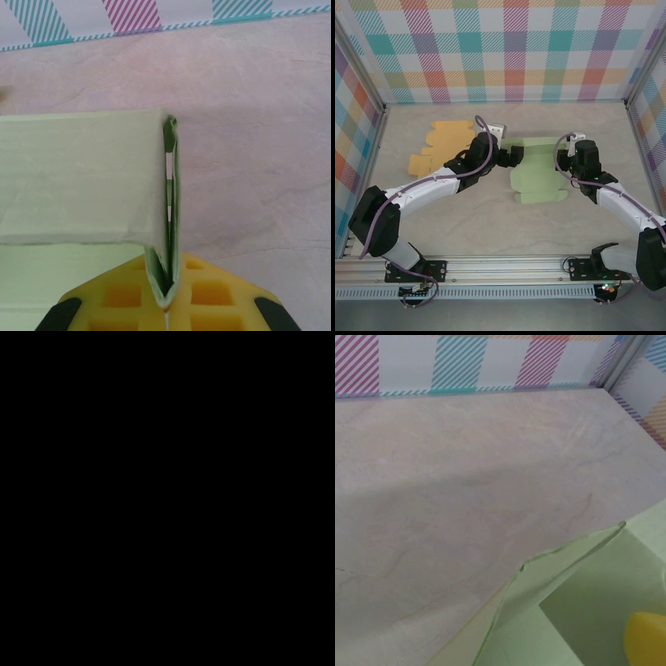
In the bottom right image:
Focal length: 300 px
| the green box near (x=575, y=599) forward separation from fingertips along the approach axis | 0.6 inches. |
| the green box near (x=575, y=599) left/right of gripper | Right. |
